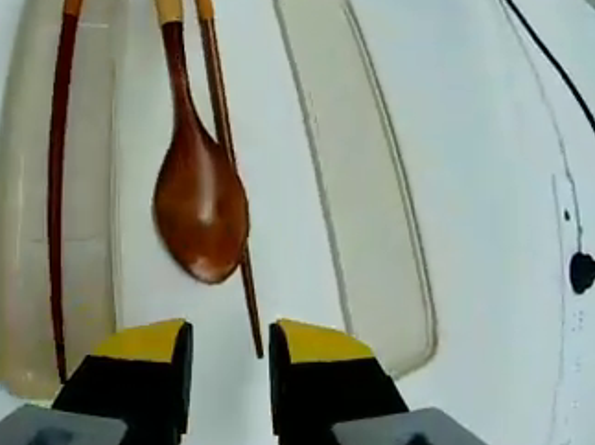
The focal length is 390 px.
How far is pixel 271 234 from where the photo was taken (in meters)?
0.177

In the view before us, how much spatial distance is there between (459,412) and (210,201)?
0.196m

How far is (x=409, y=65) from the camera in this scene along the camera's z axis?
24.0 centimetres

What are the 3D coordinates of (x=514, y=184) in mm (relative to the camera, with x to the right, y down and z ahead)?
(166, -20, 262)

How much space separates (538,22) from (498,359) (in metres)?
0.392

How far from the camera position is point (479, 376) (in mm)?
216

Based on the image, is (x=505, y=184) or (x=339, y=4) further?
(x=505, y=184)

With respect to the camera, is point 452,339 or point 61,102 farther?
point 452,339

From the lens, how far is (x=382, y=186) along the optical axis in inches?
8.17

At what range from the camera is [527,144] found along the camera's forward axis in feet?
0.929

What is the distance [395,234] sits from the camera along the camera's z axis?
20.5 centimetres

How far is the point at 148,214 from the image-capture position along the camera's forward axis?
156 mm

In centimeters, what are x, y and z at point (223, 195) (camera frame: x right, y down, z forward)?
(-3.1, -1.1, 16.0)

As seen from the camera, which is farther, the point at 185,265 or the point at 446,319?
the point at 446,319

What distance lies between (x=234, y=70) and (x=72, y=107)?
8.4cm

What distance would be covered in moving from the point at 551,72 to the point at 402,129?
0.277 metres

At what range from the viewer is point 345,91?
0.211m

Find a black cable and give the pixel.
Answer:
(586, 107)
